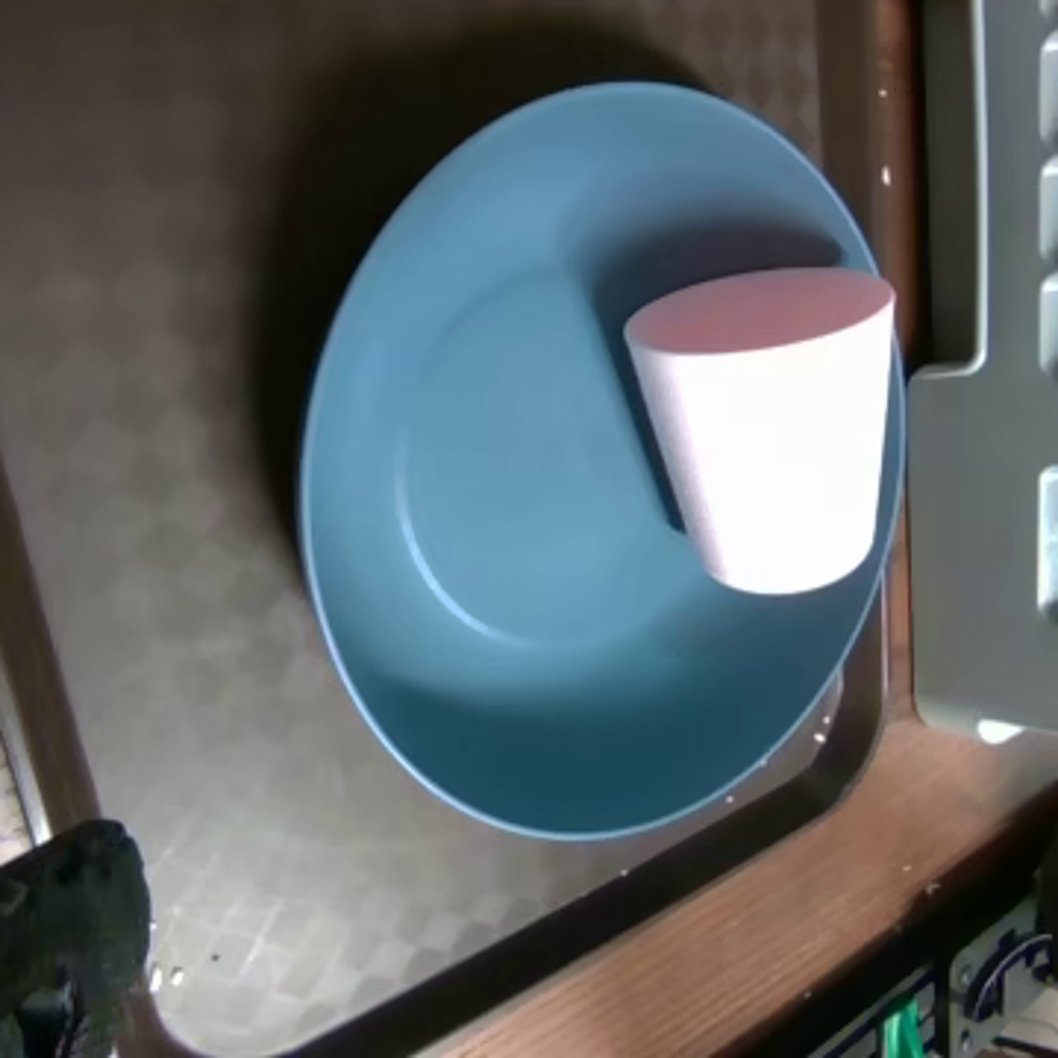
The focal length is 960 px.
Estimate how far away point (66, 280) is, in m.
0.21
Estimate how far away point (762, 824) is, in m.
0.37
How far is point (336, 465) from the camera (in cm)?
24.1
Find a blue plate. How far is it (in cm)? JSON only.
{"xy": [577, 686], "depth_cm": 30.8}
